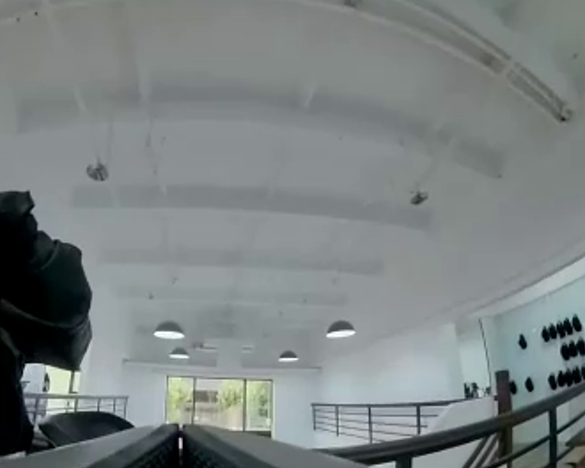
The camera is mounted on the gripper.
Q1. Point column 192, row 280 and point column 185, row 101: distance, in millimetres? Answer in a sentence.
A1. From point column 192, row 280 to point column 185, row 101 it is 3463 mm.

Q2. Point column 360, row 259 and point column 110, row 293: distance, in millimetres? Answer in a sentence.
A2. From point column 360, row 259 to point column 110, row 293 it is 5099 mm.

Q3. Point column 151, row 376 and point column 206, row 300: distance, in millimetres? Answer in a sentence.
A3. From point column 151, row 376 to point column 206, row 300 it is 3686 mm.

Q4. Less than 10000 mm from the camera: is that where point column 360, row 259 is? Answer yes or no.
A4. yes

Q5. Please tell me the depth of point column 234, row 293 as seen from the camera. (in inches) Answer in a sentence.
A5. Relative to the camera, point column 234, row 293 sits at a depth of 209.3 in.

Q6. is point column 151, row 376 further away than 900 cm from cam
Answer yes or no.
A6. no

